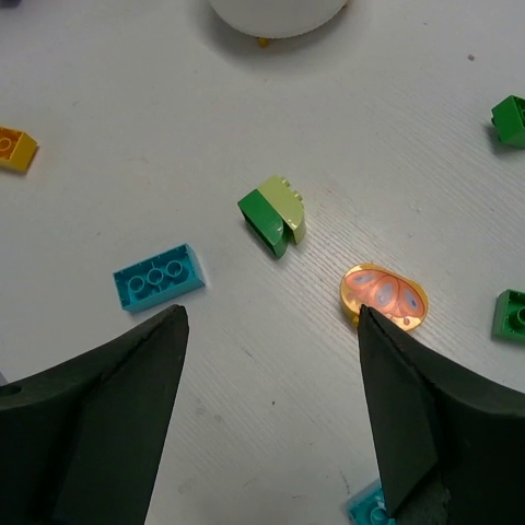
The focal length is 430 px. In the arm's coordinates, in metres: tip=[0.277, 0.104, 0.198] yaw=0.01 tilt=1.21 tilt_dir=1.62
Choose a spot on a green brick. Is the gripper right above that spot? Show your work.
Green brick: pixel (524, 314)
Spot straight below the gripper: (304, 367)
Offset right in the image: about 0.158 m
Offset up in the image: about 0.035 m
Image right, in the arm's axes = (cos(yaw), sin(yaw)) = (cos(0.01), sin(0.01)) = (1.000, 0.010)
Image up, in the arm's axes = (-sin(yaw), cos(yaw)) = (-0.010, 1.000)
Move = offset right * image right + offset up * image up = 0.158 * (1.000, 0.010) + 0.035 * (-0.010, 1.000) = (0.158, 0.037) m
Goal = tip + move = (0.277, 0.104) + (0.158, 0.037) = (0.435, 0.141) m
Length of the move = sqrt(0.158^2 + 0.037^2) = 0.162 m
Lined up (within 0.02 m)? 0.162 >= 0.02, so no
